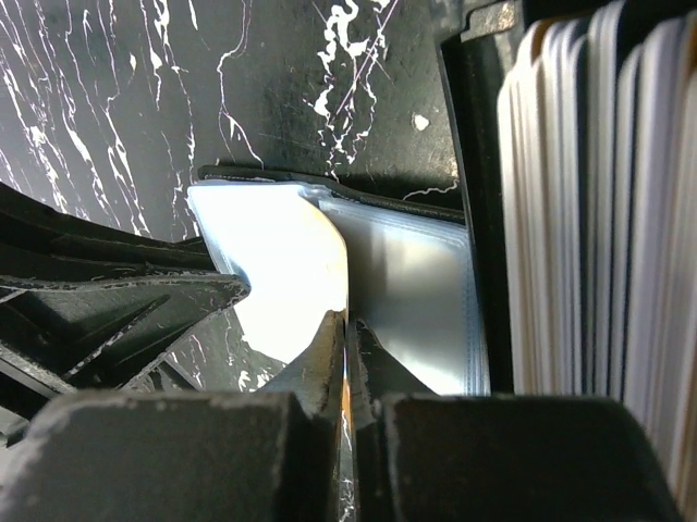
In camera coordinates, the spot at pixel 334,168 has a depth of 14.7 centimeters.
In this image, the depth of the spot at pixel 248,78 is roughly 15.4 centimeters.
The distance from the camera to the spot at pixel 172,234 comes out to 25.7 centimeters.
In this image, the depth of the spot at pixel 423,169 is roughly 12.5 centimeters.
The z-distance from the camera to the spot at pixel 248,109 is 16.2 centimeters.
